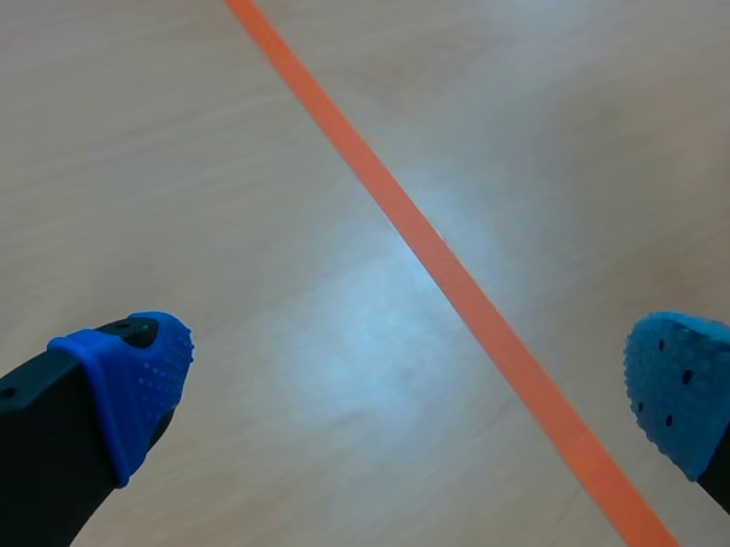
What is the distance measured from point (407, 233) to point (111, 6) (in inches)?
11.98

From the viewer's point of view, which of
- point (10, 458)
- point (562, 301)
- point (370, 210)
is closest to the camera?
point (10, 458)

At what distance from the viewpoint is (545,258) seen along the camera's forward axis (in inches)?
12.16

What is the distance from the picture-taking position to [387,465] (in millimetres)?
247

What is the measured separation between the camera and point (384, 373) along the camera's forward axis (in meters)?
0.272

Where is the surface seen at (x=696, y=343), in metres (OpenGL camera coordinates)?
(0.053, -0.011, -0.089)

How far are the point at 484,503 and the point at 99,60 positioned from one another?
382 millimetres

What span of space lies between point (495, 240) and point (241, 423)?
0.169 metres

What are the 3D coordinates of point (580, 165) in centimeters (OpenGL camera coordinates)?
(13.2, 6.6, -34.7)

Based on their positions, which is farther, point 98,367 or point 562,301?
point 562,301

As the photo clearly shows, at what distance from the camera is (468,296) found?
29.5 centimetres

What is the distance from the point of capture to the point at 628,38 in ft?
1.358

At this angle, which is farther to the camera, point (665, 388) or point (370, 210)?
point (370, 210)

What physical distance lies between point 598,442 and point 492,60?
272 millimetres

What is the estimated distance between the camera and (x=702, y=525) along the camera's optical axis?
233mm

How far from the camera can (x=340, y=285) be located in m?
0.299

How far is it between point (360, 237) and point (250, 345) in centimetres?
8.7

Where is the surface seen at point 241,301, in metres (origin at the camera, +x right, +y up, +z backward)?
(-0.065, -0.015, -0.294)

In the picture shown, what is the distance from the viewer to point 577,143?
356 mm

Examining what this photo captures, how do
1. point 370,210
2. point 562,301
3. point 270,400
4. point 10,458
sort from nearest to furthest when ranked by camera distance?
1. point 10,458
2. point 270,400
3. point 562,301
4. point 370,210

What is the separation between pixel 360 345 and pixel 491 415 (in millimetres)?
72

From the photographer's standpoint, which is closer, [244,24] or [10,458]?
[10,458]

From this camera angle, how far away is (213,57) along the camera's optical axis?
40.1 centimetres
